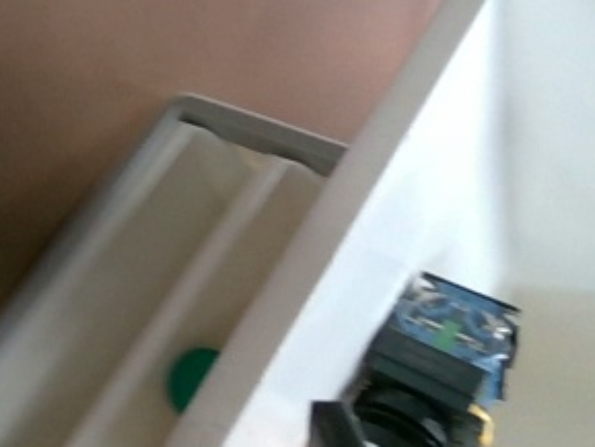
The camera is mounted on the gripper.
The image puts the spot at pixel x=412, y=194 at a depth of 255 millimetres.
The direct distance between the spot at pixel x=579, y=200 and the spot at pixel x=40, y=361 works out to 282 millimetres.
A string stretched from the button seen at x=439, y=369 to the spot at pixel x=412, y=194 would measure 54 millimetres.
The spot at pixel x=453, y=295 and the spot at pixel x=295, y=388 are 83 millimetres apart.
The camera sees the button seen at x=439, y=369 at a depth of 260 millimetres.
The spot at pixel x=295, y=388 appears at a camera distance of 217 millimetres.
